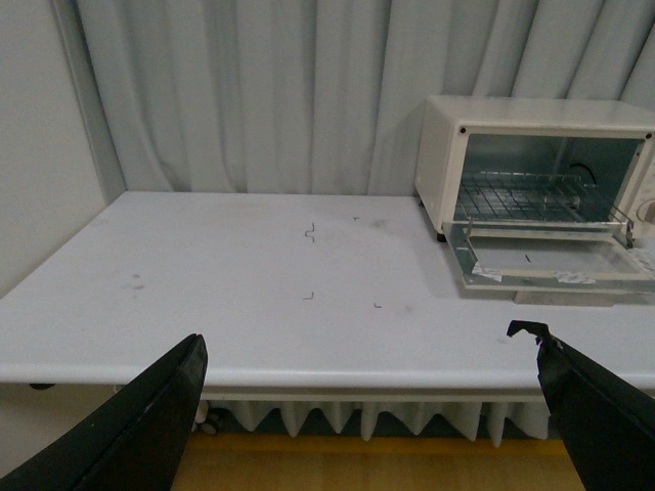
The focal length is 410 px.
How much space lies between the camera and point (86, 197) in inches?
28.31

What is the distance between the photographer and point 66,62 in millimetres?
652

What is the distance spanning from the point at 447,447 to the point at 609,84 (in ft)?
2.647

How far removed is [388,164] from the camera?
2.537ft

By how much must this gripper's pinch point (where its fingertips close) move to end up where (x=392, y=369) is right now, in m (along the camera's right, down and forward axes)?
(0.062, 0.107, 0.340)

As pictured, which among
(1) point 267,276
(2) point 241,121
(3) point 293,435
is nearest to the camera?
(1) point 267,276

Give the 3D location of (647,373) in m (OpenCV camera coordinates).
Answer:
(0.342, 0.131, 0.433)

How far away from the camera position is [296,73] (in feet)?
2.292

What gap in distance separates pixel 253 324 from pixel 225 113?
0.427 metres

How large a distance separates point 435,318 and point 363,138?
38.1 cm

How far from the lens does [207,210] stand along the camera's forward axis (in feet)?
2.616

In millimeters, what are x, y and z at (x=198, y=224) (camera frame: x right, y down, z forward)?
(-236, -49, 746)

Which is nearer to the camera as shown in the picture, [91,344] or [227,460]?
[91,344]

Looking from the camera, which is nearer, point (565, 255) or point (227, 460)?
point (565, 255)

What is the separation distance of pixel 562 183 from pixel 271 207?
544 mm

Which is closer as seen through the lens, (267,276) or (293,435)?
(267,276)

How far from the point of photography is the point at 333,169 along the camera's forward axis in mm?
780

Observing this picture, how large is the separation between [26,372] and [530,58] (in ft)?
2.752

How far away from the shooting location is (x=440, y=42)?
2.202ft

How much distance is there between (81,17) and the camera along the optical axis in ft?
2.174

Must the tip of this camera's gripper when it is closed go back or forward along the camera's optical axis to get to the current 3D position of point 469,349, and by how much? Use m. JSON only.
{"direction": "forward", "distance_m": 0.366}

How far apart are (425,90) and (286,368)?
1.739ft

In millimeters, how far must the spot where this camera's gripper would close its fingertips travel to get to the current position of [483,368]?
390

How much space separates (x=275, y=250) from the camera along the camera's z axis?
2.185 feet

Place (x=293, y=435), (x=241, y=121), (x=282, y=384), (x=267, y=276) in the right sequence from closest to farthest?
(x=282, y=384)
(x=267, y=276)
(x=241, y=121)
(x=293, y=435)

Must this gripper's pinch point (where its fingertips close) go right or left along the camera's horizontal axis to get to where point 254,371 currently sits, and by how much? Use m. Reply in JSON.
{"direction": "left", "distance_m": 0.087}

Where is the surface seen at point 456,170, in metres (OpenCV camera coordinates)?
(0.188, -0.117, 0.590)
